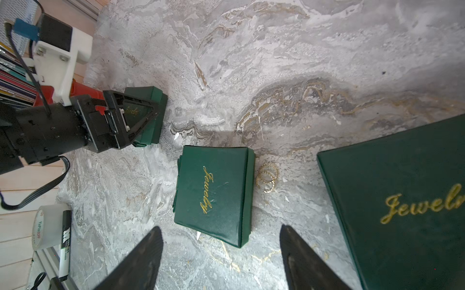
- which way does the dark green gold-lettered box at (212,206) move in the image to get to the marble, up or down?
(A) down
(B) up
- (B) up
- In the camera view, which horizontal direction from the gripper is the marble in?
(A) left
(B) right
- (B) right
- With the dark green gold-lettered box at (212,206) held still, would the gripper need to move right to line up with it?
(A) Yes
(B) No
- (B) No
